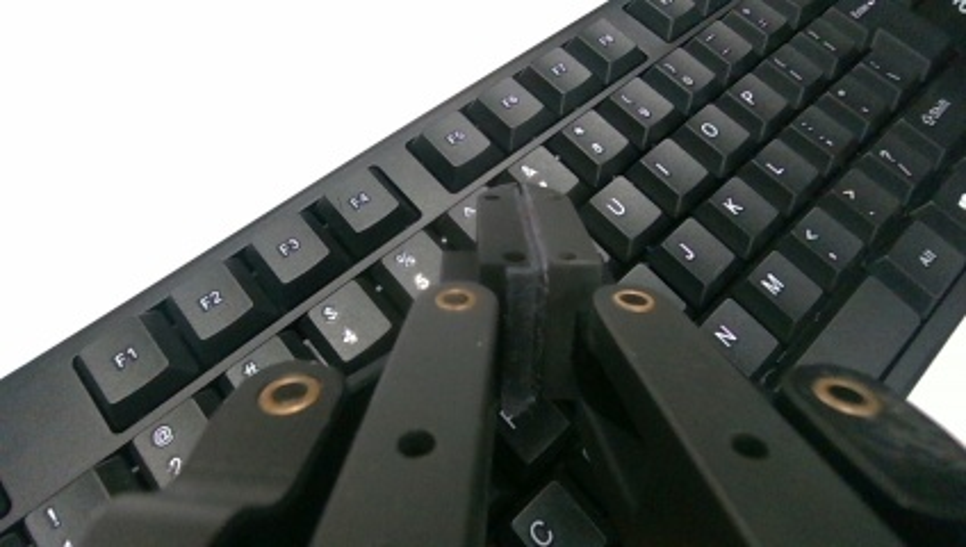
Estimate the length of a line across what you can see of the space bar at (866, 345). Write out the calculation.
Physical size ≈ 1.5 cm
Opposite edges: (835, 319), (889, 364)
Size in the image = sqrt((889 - 835)^2 + (364 - 319)^2) = 70 px
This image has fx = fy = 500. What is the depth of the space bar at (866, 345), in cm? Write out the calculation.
Distance = focal length * physical size / size in the image = 500 * 1.5 / 70 = 10.7 cm
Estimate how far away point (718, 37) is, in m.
0.14
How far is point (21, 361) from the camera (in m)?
0.11
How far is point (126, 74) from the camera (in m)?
0.15
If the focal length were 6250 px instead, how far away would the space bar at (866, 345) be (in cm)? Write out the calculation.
Distance = focal length * physical size / size in the image = 6250 * 1.5 / 70 = 133.9 cm
